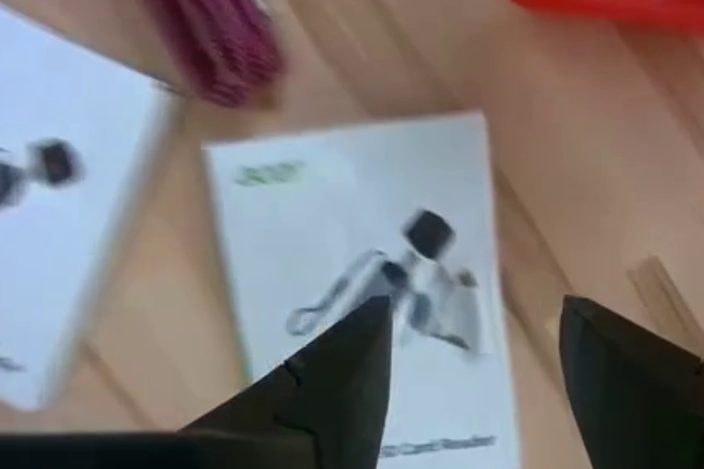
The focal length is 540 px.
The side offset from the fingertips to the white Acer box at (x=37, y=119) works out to 5.3 inches to the left.
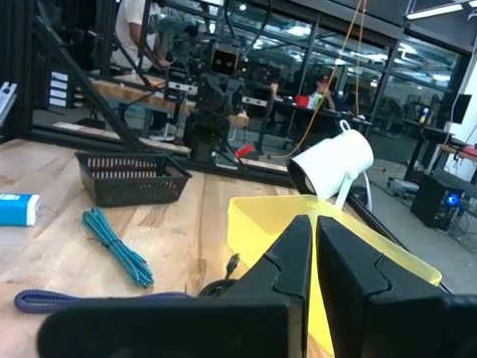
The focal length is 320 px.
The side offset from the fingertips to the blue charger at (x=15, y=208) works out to 13.1 inches to the left.
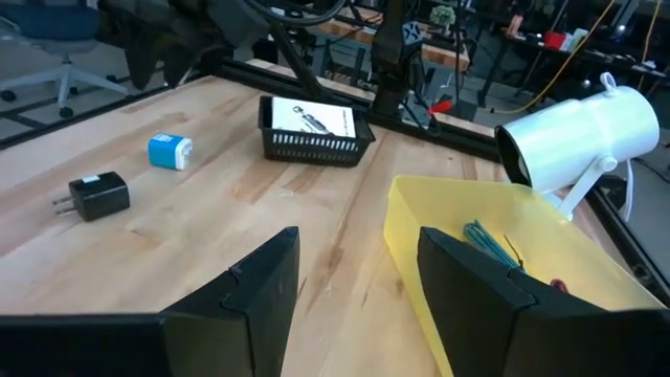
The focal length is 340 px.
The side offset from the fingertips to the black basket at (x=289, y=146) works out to 2.7 inches to the left.
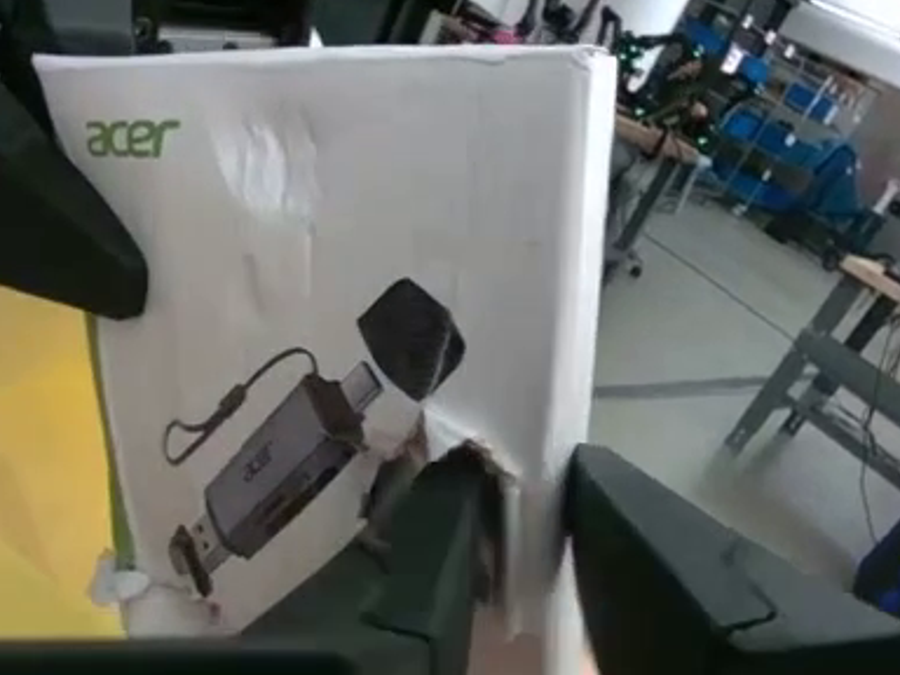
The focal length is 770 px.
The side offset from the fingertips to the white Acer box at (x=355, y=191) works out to 1.0 inches to the left.
